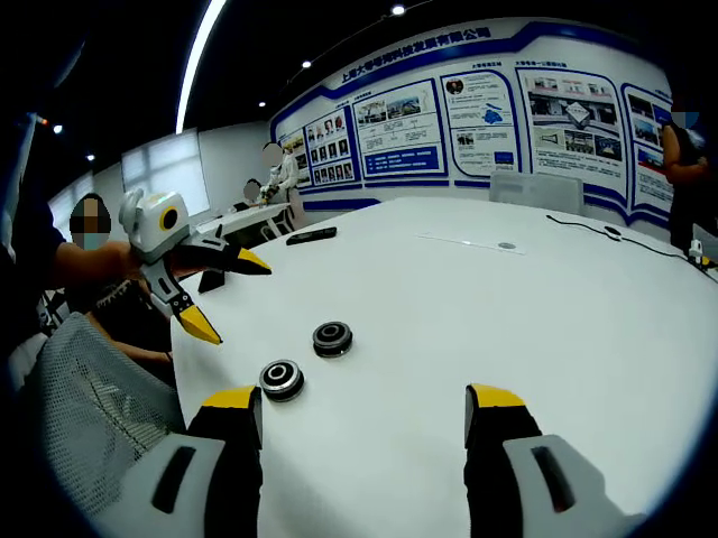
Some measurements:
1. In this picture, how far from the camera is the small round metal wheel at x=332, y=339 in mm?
Roughly 241 millimeters.
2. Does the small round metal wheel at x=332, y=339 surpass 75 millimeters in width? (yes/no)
No.
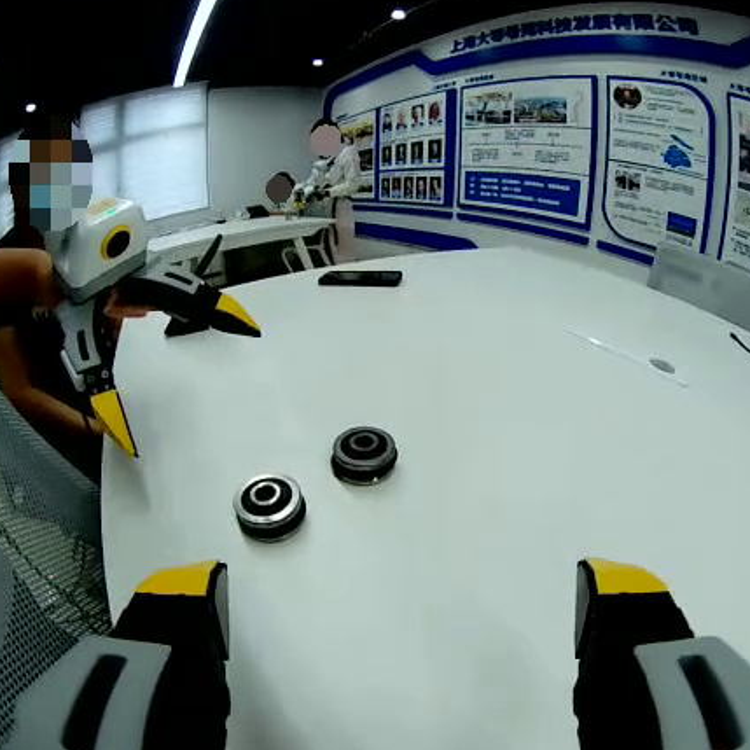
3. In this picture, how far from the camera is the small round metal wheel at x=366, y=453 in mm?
Roughly 237 millimeters.
